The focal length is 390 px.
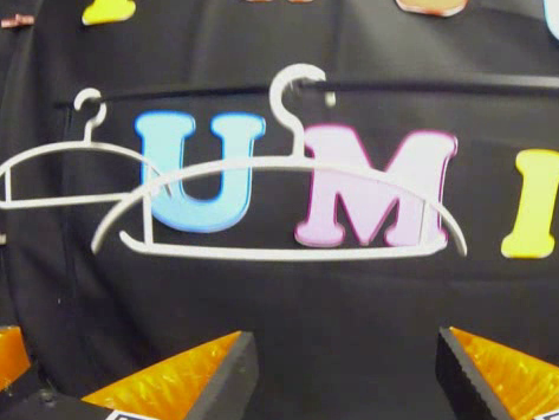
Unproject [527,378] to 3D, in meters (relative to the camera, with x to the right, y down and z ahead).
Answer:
(0.075, 0.065, 0.091)

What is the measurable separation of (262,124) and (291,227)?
0.272m

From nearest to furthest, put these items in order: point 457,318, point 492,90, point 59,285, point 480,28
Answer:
point 492,90 < point 480,28 < point 457,318 < point 59,285

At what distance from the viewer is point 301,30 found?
0.794 metres

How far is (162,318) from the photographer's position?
3.240 ft

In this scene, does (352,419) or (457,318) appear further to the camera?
(352,419)

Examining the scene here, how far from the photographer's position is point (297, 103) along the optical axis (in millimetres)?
815

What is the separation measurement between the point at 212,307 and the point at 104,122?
602mm

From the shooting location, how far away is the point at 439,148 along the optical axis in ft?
2.524

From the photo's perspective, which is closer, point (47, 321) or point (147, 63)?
point (147, 63)

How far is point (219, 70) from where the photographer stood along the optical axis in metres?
0.838

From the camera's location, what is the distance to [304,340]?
36.85 inches

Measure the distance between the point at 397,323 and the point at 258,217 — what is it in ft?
1.493

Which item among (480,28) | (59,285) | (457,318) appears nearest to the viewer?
(480,28)

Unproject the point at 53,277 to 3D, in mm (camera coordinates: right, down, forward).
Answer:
(-685, 247, 983)

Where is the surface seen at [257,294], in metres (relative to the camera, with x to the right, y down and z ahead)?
(-0.060, 0.237, 0.925)

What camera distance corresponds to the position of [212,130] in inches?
33.26

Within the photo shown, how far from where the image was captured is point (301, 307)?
0.913 meters

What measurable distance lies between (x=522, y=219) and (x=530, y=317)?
32.7cm

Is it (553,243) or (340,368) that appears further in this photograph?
(340,368)

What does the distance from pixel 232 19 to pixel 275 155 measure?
1.315ft

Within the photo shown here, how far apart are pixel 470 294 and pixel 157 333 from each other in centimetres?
84.8

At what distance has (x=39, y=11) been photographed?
81.5 centimetres
